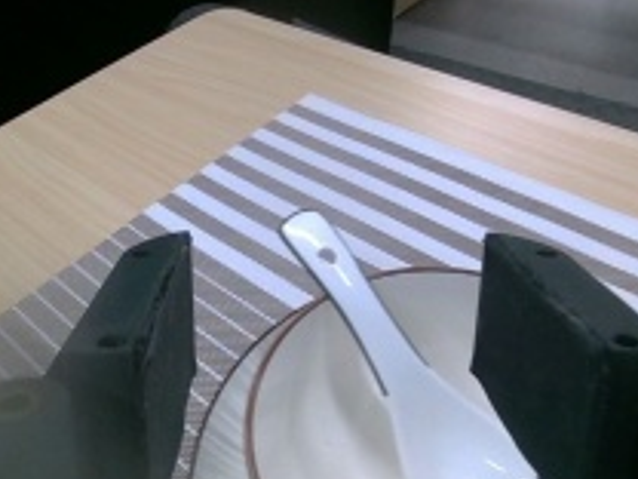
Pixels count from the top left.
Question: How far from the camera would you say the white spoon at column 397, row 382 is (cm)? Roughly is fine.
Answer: 22 cm

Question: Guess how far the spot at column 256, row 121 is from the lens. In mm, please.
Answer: 443 mm

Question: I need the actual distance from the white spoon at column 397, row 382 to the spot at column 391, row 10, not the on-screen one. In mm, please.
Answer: 1317 mm

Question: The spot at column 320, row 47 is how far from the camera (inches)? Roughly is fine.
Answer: 20 in

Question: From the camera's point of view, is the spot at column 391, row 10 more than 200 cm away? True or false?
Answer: False

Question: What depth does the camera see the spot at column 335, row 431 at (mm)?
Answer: 227 mm

